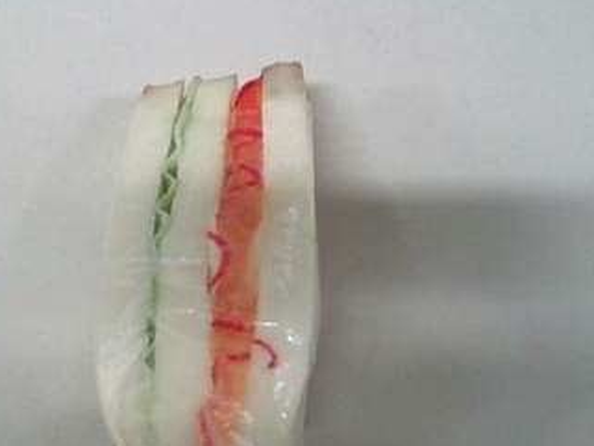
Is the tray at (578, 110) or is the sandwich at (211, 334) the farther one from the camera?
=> tray
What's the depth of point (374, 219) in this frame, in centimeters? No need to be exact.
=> 23
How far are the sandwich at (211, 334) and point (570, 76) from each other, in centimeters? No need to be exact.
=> 15
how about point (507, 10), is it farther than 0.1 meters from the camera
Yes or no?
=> Yes
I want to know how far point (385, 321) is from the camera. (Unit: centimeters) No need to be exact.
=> 24
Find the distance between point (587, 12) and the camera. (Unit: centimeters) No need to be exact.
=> 22
